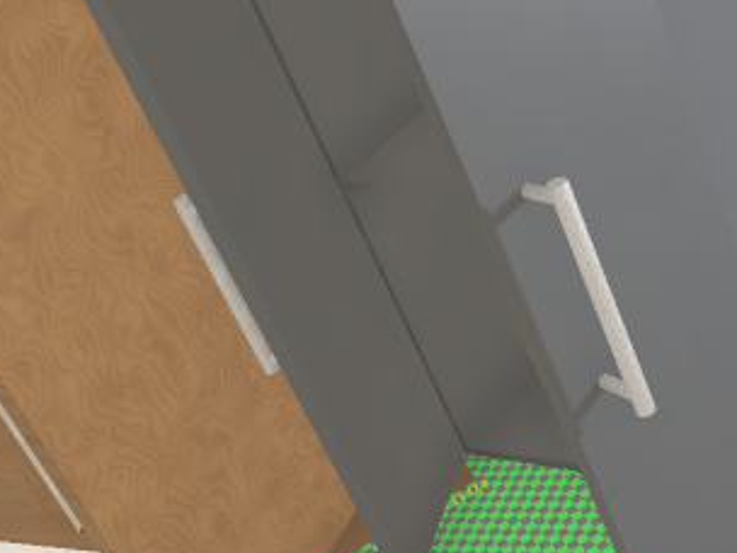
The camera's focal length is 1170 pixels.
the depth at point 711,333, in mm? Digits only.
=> 696
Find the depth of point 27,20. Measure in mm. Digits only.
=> 768
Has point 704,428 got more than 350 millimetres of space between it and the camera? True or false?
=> True.
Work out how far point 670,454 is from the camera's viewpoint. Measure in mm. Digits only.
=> 699
